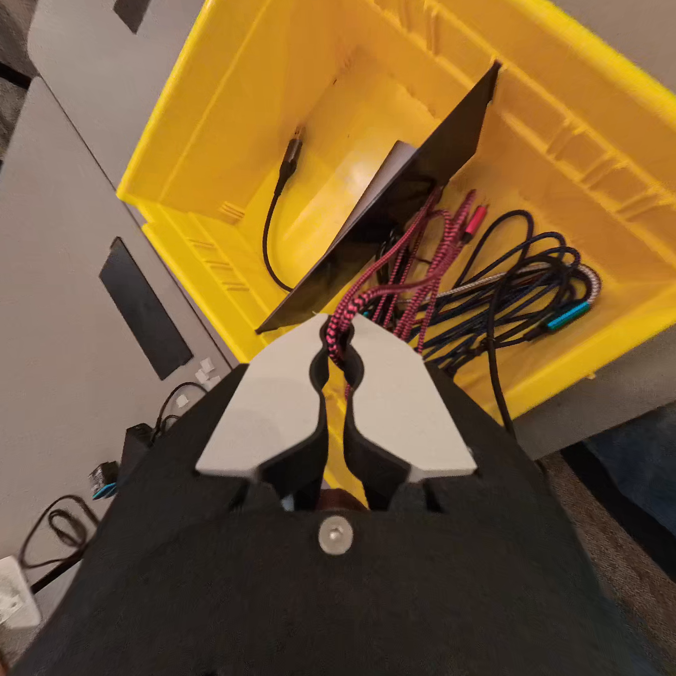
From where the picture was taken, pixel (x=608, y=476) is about 294 mm away.
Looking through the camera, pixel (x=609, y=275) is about 182 mm away.
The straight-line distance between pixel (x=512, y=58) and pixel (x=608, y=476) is 375 mm.
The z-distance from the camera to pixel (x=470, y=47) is 142 mm.
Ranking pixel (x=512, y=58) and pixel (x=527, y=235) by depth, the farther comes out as pixel (x=527, y=235).
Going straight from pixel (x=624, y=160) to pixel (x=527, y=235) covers 74 mm.
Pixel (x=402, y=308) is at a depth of 227 mm.
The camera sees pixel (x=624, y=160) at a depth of 121 mm.
